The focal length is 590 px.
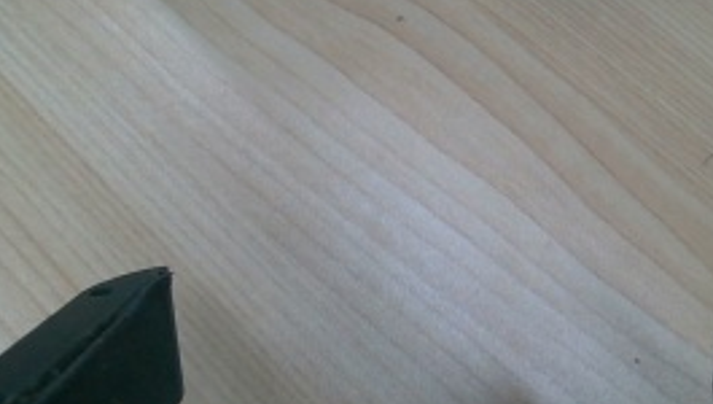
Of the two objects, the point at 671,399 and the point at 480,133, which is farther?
the point at 480,133

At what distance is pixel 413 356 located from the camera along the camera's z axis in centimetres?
11.3

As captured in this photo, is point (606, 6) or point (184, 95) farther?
point (606, 6)

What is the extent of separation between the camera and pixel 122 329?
0.074 meters

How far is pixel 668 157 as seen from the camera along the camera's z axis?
0.487 ft

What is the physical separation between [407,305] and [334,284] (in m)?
0.015

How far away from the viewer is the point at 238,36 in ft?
0.461

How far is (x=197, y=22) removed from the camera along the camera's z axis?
0.460 ft

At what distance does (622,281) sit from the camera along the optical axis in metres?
0.130

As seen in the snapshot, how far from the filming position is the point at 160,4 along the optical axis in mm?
141

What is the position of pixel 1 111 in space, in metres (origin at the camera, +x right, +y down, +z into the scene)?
(-0.071, -0.018, 0.122)

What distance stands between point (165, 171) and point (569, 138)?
9.5 cm

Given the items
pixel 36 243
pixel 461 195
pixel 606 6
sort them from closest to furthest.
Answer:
pixel 36 243 < pixel 461 195 < pixel 606 6

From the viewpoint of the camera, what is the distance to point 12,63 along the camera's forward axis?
0.127 metres

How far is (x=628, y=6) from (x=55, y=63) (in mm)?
152

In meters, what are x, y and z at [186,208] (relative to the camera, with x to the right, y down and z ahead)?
(-0.034, 0.002, 0.119)

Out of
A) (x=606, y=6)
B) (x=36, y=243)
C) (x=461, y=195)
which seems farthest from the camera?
(x=606, y=6)

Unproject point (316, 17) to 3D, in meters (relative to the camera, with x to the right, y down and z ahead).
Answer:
(-0.010, -0.045, 0.147)

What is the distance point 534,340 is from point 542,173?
0.136ft

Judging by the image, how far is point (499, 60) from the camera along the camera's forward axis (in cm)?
15.2

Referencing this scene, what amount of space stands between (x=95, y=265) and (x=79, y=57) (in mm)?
48

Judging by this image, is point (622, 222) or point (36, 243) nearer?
point (36, 243)
